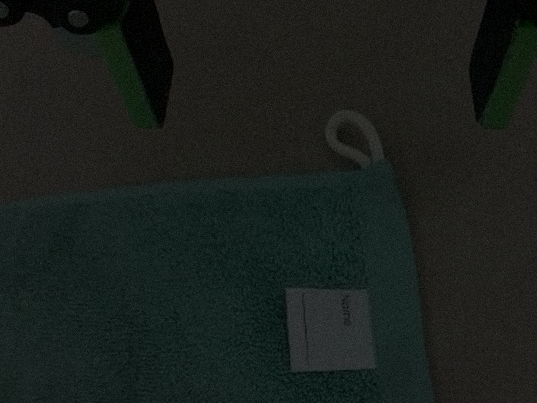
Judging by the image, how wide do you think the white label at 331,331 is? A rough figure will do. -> 0.03 m
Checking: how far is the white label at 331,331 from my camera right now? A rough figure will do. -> 0.20 m
